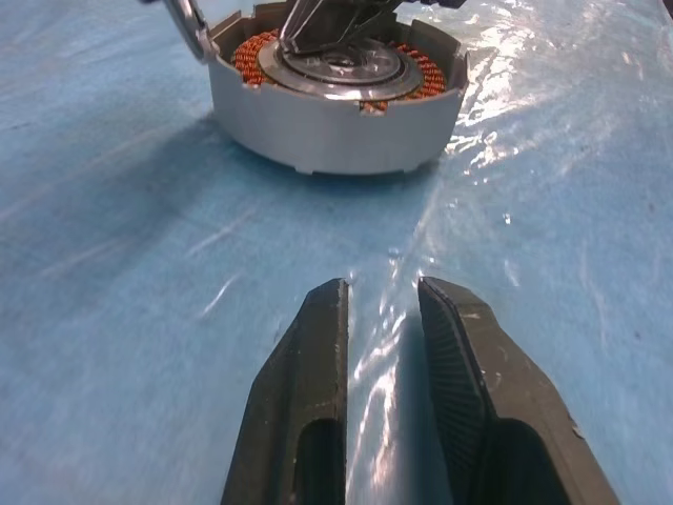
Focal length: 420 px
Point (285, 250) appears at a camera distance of 12.1 cm.
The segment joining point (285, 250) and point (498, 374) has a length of 7.1 cm.
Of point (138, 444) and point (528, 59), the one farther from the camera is point (528, 59).
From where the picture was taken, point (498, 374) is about 6.6 cm away.
